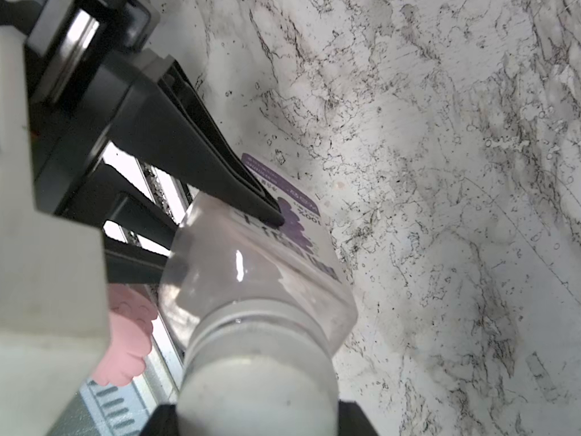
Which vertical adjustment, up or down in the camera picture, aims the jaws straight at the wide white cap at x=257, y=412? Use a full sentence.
Pointing the TCP at the wide white cap at x=257, y=412 means moving it in the image up.
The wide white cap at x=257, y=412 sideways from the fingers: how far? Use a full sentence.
Measured left/right from the fingertips, the wide white cap at x=257, y=412 sits 0.2 cm to the left.
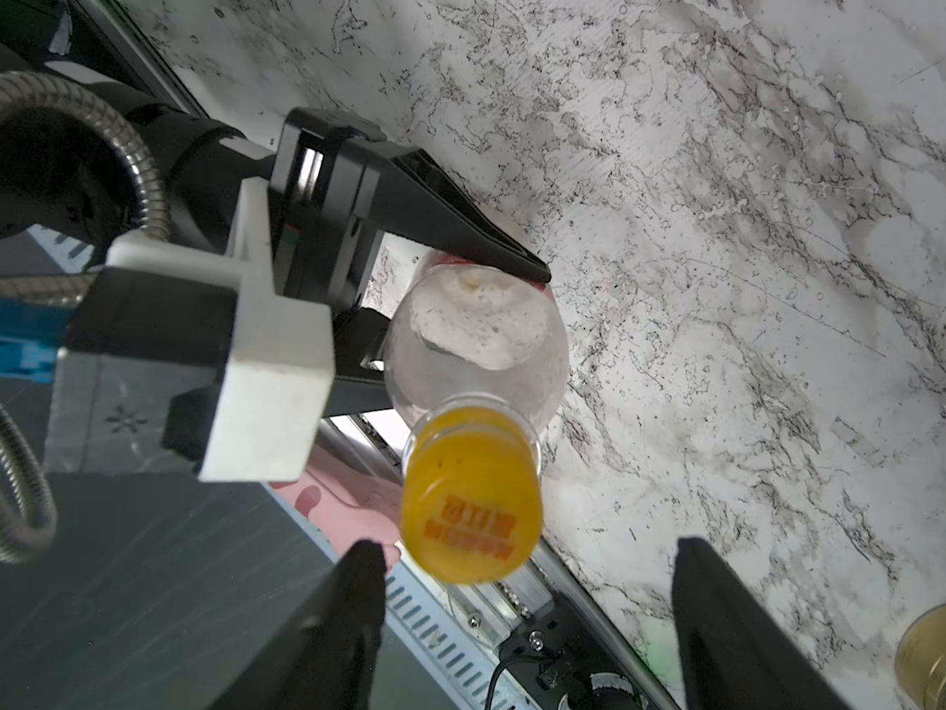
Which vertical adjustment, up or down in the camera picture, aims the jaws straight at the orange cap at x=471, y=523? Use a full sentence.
Pointing the TCP at the orange cap at x=471, y=523 means moving it in the image up.
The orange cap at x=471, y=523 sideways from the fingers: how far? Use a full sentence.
Measured left/right from the fingertips, the orange cap at x=471, y=523 sits 1.3 cm to the left.
